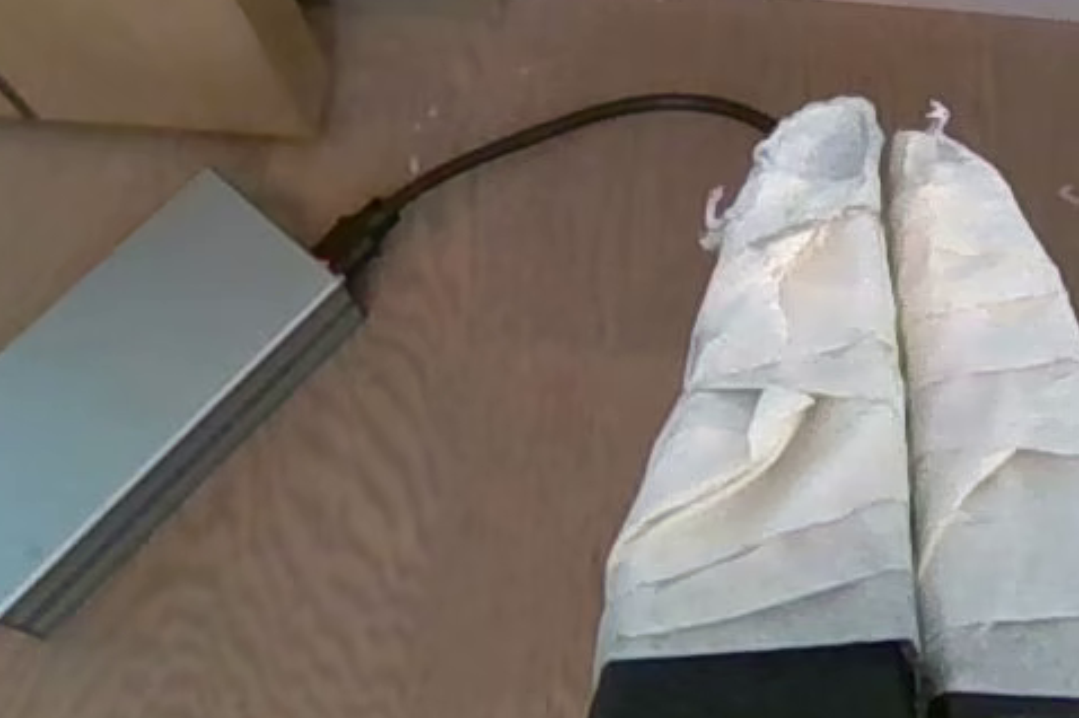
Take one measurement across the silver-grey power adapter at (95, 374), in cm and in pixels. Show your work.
Real span ≈ 11.4 cm
Edges: (39, 317), (199, 479)
Apparent span = √((199 − 39)² + (479 − 317)²) = 228 px
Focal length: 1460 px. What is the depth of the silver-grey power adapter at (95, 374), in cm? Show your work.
Distance = focal length × real span ÷ apparent span = 1460 × 11.4 ÷ 228 = 73.0 cm
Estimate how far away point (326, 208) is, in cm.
80.8
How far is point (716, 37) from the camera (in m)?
0.853
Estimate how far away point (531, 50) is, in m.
0.851
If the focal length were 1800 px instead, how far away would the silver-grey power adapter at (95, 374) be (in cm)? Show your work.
Distance = focal length × real span ÷ apparent span = 1800 × 11.4 ÷ 228 = 90.0 cm
